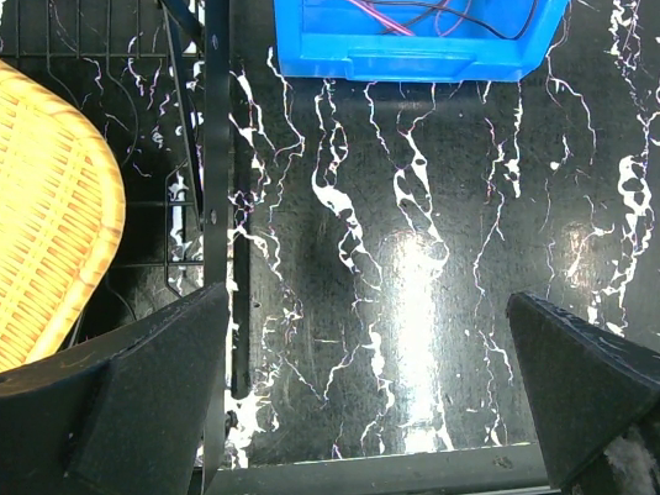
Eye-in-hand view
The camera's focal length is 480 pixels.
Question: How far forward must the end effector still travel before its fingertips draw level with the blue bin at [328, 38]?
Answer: About 0.173 metres

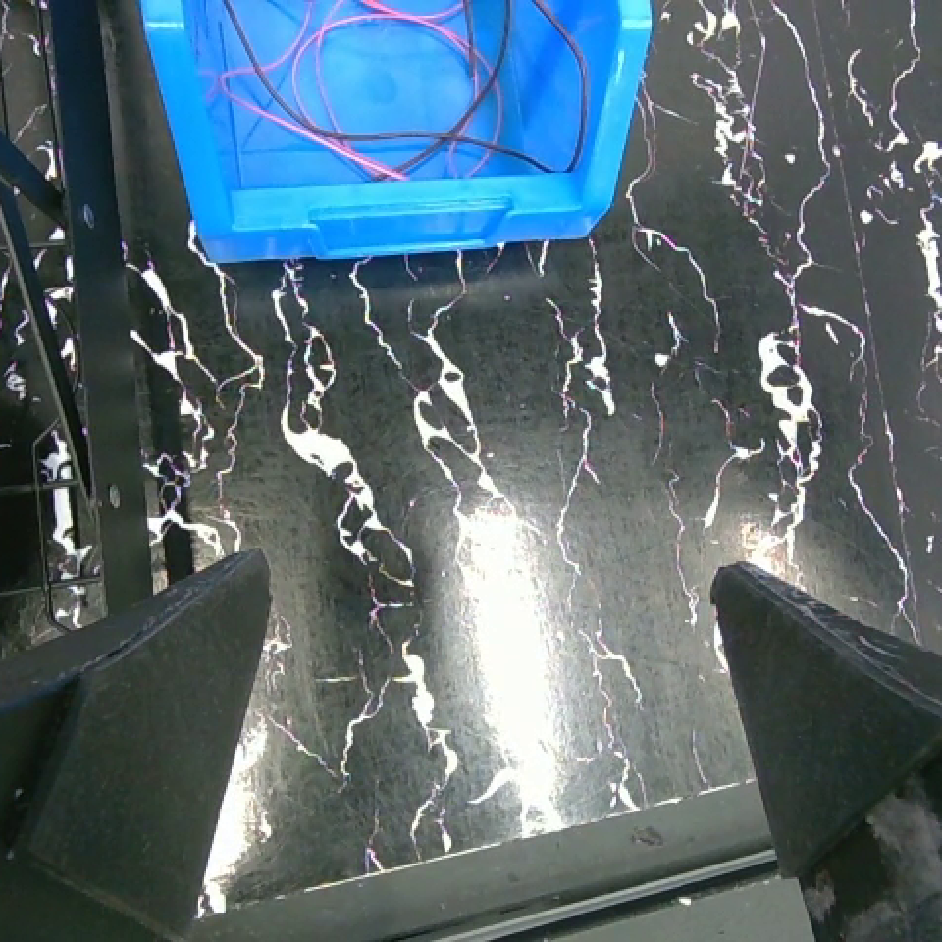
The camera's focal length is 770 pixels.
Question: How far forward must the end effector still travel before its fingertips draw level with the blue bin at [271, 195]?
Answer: About 0.165 metres

